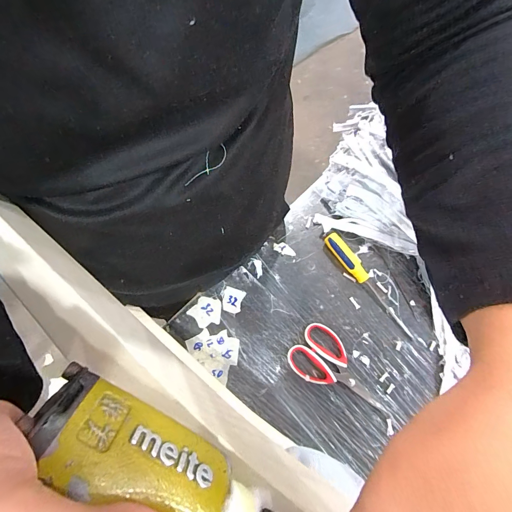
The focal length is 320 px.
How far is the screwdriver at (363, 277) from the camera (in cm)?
61.9
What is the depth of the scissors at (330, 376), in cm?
57.7
